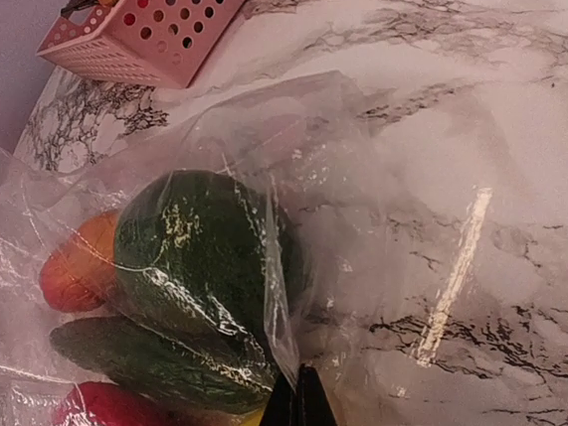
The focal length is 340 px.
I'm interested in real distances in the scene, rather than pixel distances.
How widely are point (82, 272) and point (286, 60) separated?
0.555 feet

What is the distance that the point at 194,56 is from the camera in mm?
225

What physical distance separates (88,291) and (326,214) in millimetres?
127

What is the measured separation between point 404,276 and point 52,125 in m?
0.508

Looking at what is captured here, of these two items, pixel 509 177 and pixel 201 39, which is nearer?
pixel 509 177

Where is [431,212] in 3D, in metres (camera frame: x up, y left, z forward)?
(0.000, -0.057, 0.126)

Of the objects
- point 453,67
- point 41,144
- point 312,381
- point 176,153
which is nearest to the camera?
point 312,381

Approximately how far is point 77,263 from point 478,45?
23.7 cm

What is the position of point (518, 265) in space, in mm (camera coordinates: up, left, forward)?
(-19, -84, 103)

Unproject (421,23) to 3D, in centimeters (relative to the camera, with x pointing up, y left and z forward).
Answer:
(10.1, -7.2, 15.3)

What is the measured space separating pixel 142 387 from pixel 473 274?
0.448 ft

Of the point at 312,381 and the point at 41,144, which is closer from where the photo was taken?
the point at 312,381

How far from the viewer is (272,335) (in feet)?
0.346

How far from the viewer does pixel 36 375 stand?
0.154 m

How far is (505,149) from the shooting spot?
0.381 feet

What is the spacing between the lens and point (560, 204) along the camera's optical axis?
9.9 centimetres

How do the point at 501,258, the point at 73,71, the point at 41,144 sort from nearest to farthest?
the point at 501,258, the point at 73,71, the point at 41,144

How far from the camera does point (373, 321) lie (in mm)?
125

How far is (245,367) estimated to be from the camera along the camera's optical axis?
0.358ft

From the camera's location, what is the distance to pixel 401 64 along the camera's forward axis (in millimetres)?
152

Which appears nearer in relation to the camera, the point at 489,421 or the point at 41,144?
the point at 489,421

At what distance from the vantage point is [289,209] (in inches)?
6.14

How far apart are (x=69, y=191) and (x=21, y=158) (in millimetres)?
412
